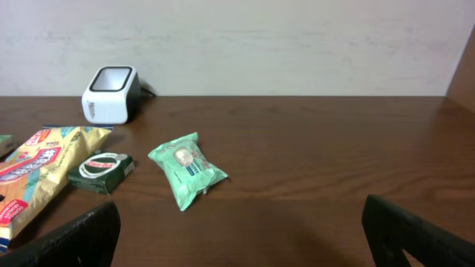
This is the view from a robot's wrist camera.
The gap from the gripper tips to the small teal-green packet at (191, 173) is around 23.1 centimeters.
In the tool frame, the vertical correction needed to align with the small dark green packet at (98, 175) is 11.7 centimeters down.
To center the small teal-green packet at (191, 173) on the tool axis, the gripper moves 5.9 centimeters left and 11.1 centimeters down.
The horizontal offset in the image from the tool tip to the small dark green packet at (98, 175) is 18.7 centimeters left.
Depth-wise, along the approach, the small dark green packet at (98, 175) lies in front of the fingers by 19.8 centimeters.
